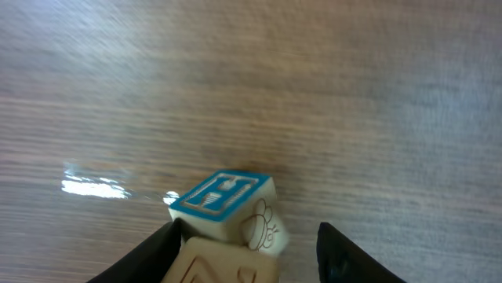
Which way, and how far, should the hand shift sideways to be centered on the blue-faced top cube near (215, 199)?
left by 1.2 centimetres
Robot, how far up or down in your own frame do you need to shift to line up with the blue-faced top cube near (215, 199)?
up by 1.4 centimetres
